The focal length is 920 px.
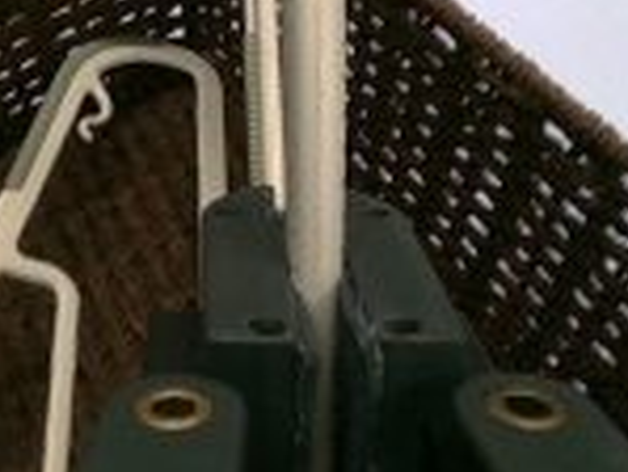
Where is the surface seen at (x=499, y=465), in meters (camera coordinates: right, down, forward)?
(0.013, 0.017, 0.069)

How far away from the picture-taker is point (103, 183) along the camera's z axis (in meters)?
0.349

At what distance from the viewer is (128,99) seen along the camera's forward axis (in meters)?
0.376

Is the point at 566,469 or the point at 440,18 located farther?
the point at 440,18

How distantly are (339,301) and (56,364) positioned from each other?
0.221m

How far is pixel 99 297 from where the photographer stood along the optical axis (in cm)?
32.0

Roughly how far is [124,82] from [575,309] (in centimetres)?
20.5

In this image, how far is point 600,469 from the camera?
6.9 centimetres

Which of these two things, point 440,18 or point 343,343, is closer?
point 343,343

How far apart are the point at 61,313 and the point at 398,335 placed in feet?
0.730

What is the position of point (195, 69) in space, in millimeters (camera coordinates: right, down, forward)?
(-50, -69, 375)

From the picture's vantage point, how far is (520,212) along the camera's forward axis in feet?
0.870

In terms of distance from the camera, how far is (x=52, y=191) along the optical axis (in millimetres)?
344

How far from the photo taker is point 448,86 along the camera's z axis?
26.4cm

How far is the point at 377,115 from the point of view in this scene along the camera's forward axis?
11.87 inches

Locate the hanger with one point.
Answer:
(314, 23)

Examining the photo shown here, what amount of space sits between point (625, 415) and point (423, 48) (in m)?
0.117

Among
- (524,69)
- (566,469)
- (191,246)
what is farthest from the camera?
(191,246)
